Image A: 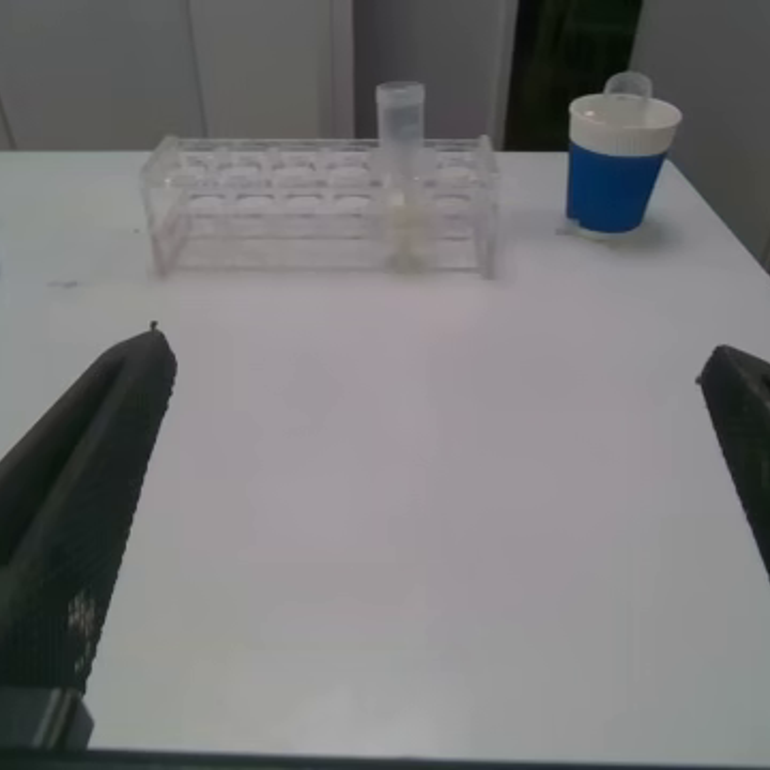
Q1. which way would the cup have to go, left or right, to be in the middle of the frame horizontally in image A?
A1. left

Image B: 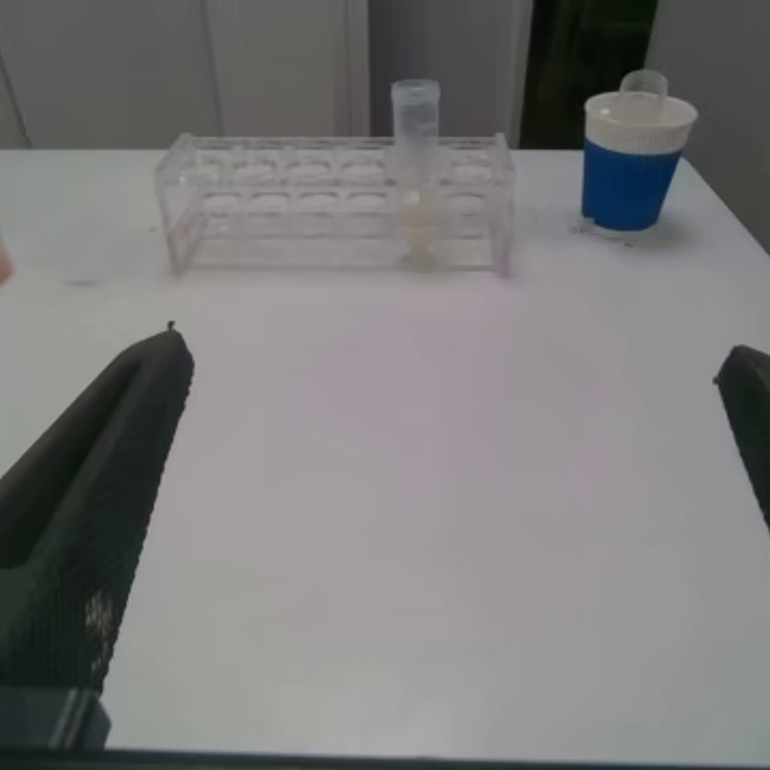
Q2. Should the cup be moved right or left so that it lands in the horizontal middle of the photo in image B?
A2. left

